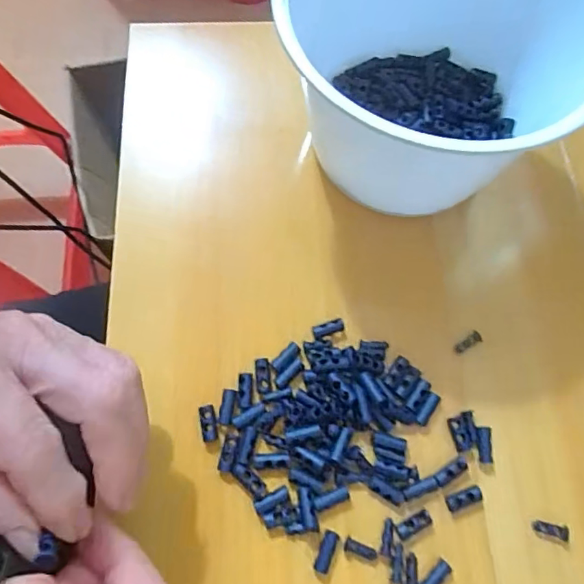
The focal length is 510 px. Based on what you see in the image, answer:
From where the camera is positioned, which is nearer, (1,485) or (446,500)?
(1,485)

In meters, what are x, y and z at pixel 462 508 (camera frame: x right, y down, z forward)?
(0.088, 0.110, 0.268)

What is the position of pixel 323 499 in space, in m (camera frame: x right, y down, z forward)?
(0.017, 0.103, 0.266)

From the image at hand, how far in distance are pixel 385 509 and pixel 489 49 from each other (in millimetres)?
297

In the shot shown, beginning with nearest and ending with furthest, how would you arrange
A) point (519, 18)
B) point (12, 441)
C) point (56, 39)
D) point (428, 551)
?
point (12, 441) → point (428, 551) → point (519, 18) → point (56, 39)

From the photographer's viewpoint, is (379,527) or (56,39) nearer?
(379,527)

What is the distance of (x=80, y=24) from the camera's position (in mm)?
1090

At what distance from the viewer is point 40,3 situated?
115.0 centimetres

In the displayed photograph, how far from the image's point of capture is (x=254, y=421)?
274 mm

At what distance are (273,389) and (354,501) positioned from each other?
2.74 inches

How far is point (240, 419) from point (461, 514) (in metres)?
0.12

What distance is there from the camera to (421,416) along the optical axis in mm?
277

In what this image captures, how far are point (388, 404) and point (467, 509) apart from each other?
6.4 cm

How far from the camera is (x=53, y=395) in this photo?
0.20 meters

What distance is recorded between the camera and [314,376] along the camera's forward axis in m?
0.28

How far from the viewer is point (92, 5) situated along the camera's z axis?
1055 millimetres

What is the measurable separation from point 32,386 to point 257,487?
123 mm

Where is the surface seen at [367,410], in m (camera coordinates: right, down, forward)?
(0.040, 0.062, 0.275)

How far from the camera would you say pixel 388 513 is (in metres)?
0.27

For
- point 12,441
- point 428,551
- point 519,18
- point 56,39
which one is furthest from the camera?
point 56,39

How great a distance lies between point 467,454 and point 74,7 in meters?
1.22

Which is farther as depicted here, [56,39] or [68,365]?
[56,39]

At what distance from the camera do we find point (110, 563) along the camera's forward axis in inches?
8.60
